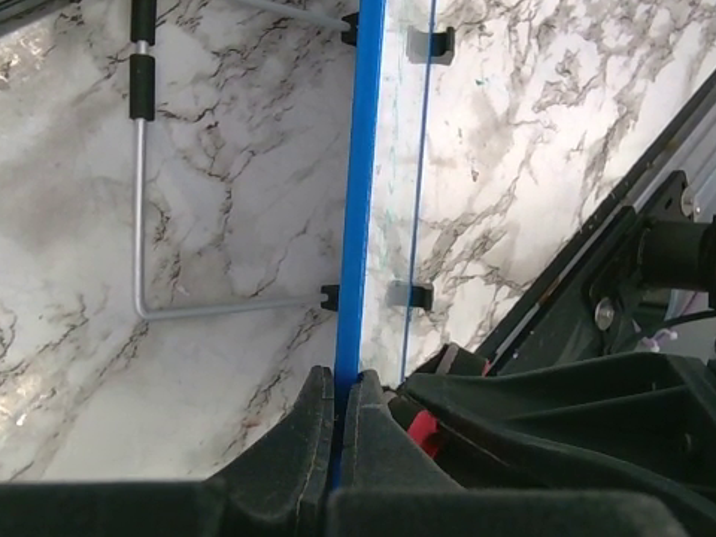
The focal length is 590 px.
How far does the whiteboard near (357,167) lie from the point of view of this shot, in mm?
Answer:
The range from the camera to the whiteboard near (357,167) is 135 mm.
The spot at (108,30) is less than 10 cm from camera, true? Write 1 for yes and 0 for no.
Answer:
0
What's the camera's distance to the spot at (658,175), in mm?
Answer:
The range from the camera to the spot at (658,175) is 566 mm.
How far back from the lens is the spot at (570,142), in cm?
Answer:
Along the camera's viewing axis, the spot at (570,142) is 47.1 cm out.
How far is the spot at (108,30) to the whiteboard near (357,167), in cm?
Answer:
Straight-line distance, the spot at (108,30) to the whiteboard near (357,167): 17.6 cm.
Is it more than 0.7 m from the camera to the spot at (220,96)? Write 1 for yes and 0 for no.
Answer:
0
